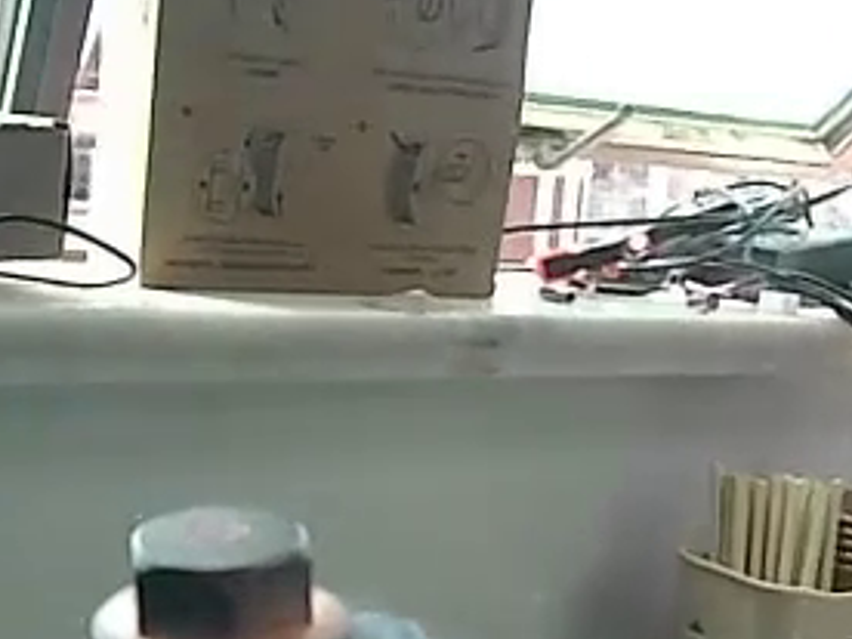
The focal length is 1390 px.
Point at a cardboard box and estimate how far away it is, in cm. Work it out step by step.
Position in the image: (313, 10)
Opposite edges: (106, 49), (518, 77)
Apparent size = sqrt((518 - 106)^2 + (77 - 49)^2) = 413 px
Physical size ≈ 19.7 cm
Depth = focal length * physical size / apparent size = 1390 * 19.7 / 413 = 66.3 cm
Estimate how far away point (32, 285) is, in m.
0.528
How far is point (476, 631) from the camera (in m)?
0.669
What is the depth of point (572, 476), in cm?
68.2
